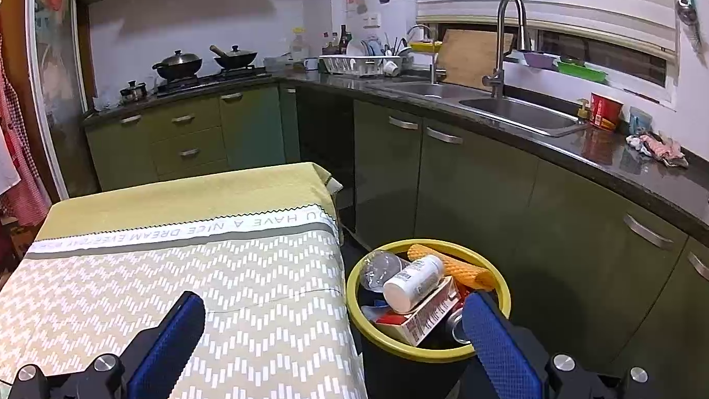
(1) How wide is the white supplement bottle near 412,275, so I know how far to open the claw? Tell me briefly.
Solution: It measures about 1.8 inches.
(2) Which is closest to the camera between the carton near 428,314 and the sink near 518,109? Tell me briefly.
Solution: The carton is nearer.
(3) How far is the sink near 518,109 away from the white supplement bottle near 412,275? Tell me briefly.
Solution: Around 32.6 inches, point to point.
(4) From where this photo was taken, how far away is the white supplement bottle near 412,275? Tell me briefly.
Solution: The white supplement bottle near 412,275 sits about 14.9 inches away.
